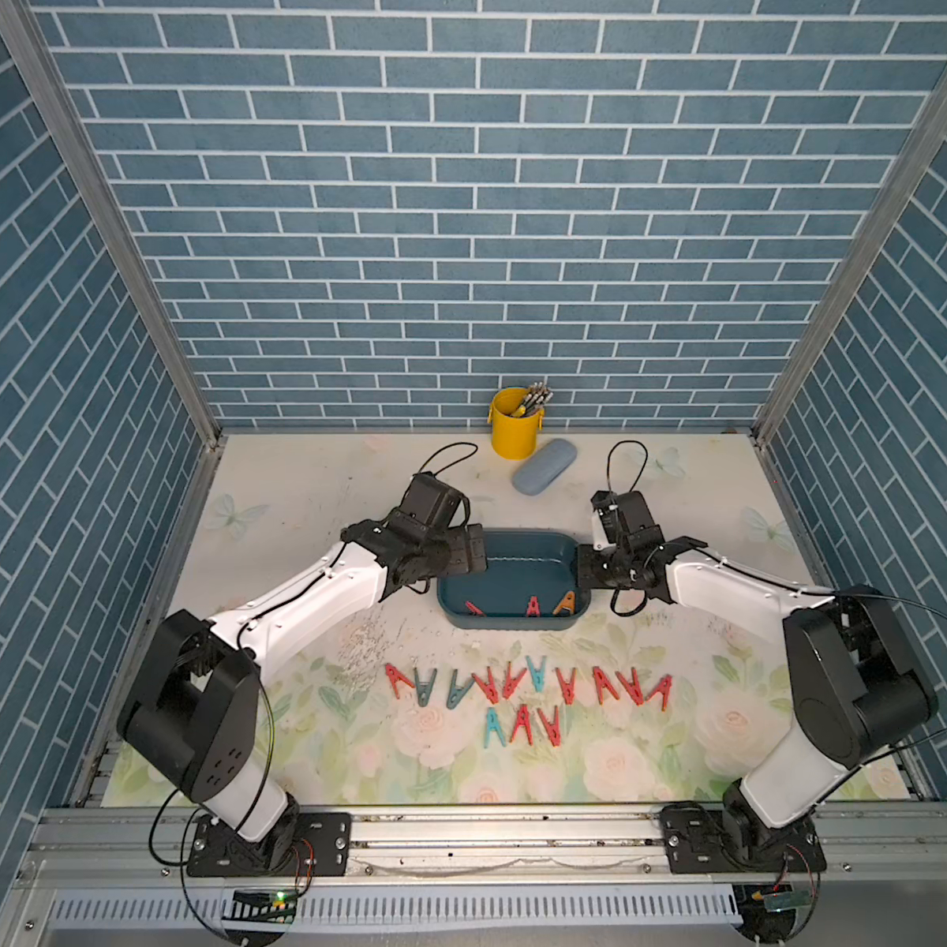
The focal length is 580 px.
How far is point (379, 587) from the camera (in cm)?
60.0
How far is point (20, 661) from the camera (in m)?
0.734
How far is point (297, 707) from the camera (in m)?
0.866
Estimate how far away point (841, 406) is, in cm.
102.1
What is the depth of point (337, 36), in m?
0.736
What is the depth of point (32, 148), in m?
0.762
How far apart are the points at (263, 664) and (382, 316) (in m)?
0.740
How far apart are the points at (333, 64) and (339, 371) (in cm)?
51.8
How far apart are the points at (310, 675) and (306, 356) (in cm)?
59.2
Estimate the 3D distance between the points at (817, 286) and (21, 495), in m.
1.263
